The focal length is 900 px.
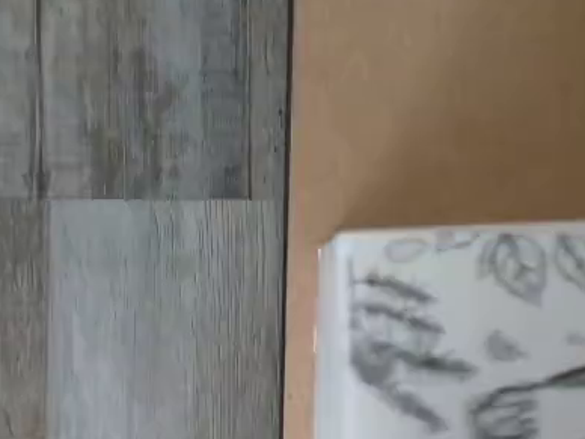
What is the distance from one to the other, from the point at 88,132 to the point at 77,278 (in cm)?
6.0

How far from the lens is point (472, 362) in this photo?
117 mm

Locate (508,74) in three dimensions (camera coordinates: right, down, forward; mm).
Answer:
(72, -48, 302)

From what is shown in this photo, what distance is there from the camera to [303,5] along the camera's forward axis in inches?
12.04

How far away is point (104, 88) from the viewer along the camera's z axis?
14.91 inches

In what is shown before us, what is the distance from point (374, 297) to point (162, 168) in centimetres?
26.7

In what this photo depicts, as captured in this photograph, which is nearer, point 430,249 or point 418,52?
point 430,249

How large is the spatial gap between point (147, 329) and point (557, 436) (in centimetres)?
27.6

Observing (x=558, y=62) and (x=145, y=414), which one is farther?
(x=145, y=414)

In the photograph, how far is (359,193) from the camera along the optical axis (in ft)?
0.99

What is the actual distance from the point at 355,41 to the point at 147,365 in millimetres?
160

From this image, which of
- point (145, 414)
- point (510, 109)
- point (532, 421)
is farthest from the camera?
point (145, 414)

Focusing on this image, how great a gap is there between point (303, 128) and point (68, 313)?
137mm

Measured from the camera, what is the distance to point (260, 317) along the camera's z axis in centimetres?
37.5

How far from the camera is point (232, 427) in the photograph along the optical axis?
373 millimetres

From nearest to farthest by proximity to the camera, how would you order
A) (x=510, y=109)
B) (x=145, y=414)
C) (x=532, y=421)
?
(x=532, y=421)
(x=510, y=109)
(x=145, y=414)

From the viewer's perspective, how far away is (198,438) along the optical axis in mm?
372

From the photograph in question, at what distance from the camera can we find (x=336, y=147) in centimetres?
30.3

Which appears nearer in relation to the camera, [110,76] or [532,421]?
[532,421]

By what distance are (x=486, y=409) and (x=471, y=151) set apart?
0.636 feet

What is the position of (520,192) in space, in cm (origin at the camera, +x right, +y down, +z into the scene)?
(7.6, -0.9, 30.1)

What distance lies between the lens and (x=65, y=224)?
376 mm

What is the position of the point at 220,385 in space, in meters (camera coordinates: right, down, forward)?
(-0.029, 0.068, 0.373)
